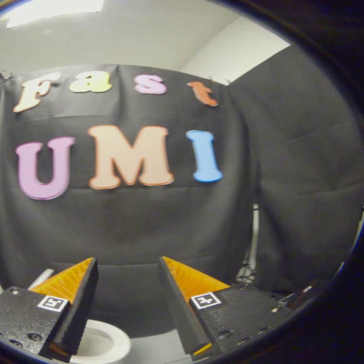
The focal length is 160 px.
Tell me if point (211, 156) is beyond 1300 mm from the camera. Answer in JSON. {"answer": false}
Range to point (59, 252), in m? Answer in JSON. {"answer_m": 0.402}
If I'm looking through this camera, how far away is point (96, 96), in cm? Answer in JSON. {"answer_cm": 66.3}
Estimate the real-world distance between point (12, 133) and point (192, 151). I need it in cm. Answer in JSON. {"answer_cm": 91.4}
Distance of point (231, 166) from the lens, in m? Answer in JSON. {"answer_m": 0.839}
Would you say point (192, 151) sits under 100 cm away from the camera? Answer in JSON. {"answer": true}
